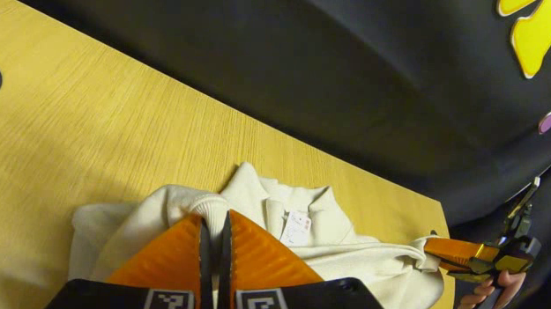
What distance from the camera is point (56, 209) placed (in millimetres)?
154

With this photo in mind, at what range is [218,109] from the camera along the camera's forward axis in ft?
1.066

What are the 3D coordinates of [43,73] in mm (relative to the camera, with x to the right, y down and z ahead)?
(-213, -75, 185)

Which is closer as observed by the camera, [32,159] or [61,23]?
[32,159]

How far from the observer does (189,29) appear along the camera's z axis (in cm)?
26.3

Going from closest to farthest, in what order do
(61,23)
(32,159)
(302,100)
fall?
(32,159), (61,23), (302,100)

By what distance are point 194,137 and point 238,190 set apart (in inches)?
3.01

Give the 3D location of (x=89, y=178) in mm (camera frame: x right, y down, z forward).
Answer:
(-141, 28, 185)

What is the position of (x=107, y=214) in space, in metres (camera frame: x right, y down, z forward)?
(-0.114, 0.055, 0.172)

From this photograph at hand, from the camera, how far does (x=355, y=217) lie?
39.1 centimetres

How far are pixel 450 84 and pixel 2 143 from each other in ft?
1.731

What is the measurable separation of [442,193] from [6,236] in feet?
2.623

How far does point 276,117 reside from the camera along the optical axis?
1.249ft

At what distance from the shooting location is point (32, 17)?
0.619ft

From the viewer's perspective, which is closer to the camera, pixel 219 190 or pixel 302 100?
pixel 219 190

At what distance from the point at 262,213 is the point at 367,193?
22.9 centimetres

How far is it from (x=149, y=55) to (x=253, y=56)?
0.408 ft

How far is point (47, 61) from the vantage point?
0.627 ft

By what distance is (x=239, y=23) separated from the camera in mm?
261

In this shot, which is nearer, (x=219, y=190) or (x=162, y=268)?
(x=162, y=268)

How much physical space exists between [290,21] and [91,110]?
22.4 centimetres

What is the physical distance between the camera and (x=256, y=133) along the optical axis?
349 mm

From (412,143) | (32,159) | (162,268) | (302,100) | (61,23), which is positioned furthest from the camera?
(412,143)
